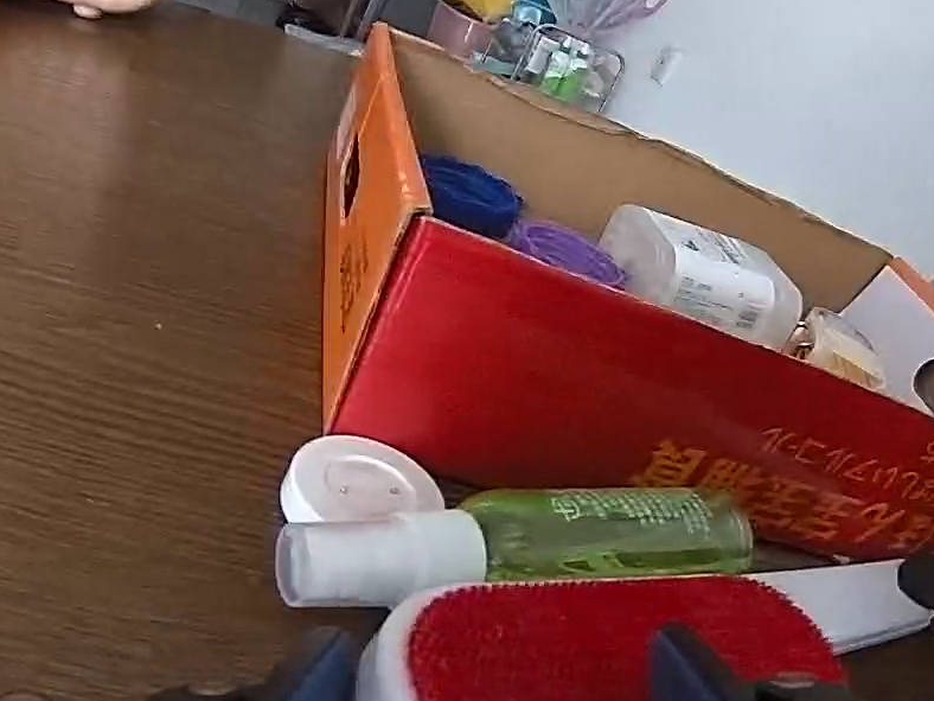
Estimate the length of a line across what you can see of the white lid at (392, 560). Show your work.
True size ≈ 4.3 cm
Opposite edges: (277, 570), (485, 552)
Size in pixels = √((485 - 277)² + (570 - 552)²) = 209 px
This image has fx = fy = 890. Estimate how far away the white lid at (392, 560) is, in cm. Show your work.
Distance from the camera = focal length · true size / size in pixels = 890 · 4.3 / 209 = 18.3 cm
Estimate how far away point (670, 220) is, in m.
0.41
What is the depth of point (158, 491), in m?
0.19
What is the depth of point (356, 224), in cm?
26.1
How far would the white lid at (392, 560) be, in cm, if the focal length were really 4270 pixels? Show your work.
Distance from the camera = focal length · true size / size in pixels = 4270 · 4.3 / 209 = 87.9 cm
